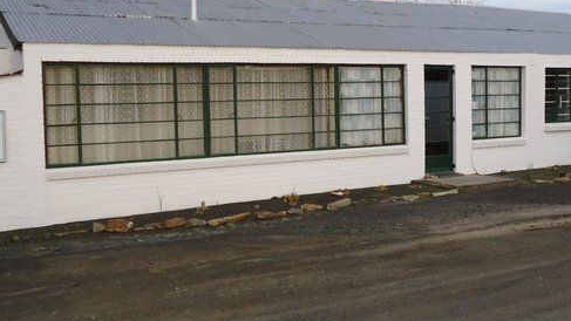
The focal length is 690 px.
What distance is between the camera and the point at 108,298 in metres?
6.84

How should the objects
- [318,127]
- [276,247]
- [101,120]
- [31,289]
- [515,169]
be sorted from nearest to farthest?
[31,289] < [276,247] < [101,120] < [318,127] < [515,169]

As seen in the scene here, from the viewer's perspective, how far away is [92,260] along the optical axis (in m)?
8.39

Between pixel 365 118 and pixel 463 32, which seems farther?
pixel 463 32

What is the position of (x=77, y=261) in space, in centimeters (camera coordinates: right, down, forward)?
(-245, 119, 836)

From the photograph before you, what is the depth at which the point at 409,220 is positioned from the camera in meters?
10.3

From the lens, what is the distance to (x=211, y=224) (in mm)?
10322

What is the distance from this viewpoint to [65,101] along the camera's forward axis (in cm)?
1073

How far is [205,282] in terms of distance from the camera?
7.29m

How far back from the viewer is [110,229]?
10.0 metres

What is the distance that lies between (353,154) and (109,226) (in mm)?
5002

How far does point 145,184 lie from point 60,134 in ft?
5.04

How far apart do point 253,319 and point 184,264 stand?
7.34 feet

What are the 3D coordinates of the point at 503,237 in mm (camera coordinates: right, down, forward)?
(2912, 1024, 9128)

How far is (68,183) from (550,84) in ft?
37.7

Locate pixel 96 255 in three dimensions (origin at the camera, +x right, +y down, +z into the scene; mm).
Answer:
(-2306, 1163, 8630)

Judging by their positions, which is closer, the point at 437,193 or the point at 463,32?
the point at 437,193

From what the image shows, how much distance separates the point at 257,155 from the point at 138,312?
240 inches

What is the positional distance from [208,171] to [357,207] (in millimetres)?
2584

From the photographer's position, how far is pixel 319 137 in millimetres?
13074

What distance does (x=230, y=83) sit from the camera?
12.1 m

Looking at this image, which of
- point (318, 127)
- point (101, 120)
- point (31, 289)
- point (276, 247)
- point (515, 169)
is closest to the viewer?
point (31, 289)
